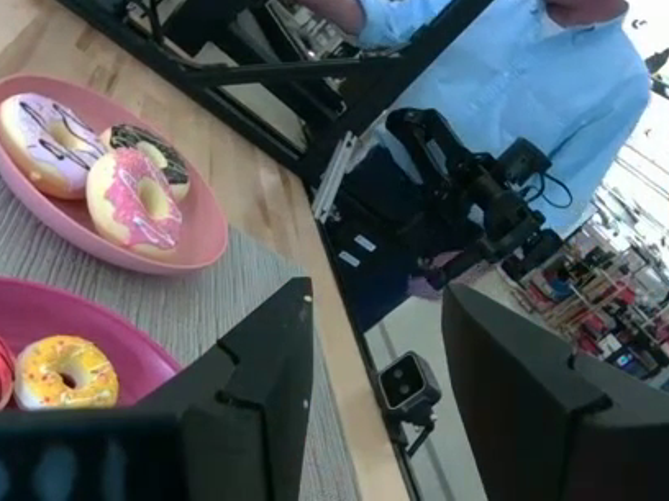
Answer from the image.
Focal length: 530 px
### Quick check: fingertips to the tiny yellow sprinkled donut at (64,370), along the approach axis, how far?
The tiny yellow sprinkled donut at (64,370): 114 mm.

### vertical offset of the tiny yellow sprinkled donut at (64,370) from the tool axis in the end effector's frame?
I'd say 103 mm down.

### Hey, is the chocolate donut at (120,133) within 800 mm of your fingertips right now?
Yes.

